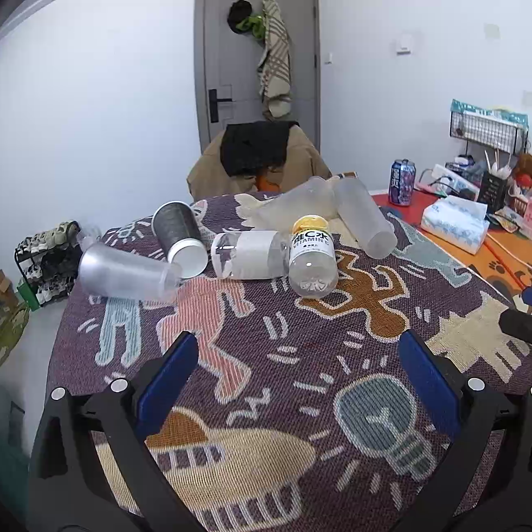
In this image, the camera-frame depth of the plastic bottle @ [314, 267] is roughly 0.30 m.
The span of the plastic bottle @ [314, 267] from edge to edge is 0.06 m.
